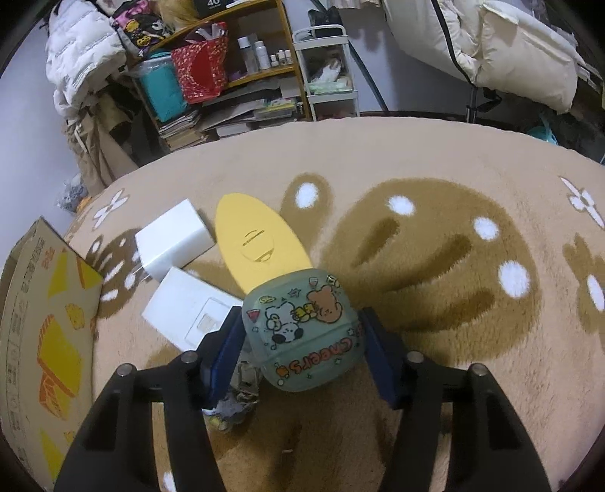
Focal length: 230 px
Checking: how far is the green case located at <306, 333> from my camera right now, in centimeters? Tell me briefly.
I'd say 9.7 cm.
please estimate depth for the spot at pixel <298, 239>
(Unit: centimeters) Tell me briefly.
Roughly 16.6 cm.
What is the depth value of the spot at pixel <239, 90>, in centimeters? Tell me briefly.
That's 77.0 cm.
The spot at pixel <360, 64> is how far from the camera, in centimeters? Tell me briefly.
Roughly 81.5 cm.
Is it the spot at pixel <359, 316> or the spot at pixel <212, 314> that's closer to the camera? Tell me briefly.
I'd say the spot at pixel <359, 316>.
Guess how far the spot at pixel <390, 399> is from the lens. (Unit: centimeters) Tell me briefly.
The depth is 6.2 cm.
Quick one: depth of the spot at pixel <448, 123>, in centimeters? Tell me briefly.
Looks like 25.1 cm.
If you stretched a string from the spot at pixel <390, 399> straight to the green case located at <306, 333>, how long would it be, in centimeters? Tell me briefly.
The distance is about 4.6 cm.
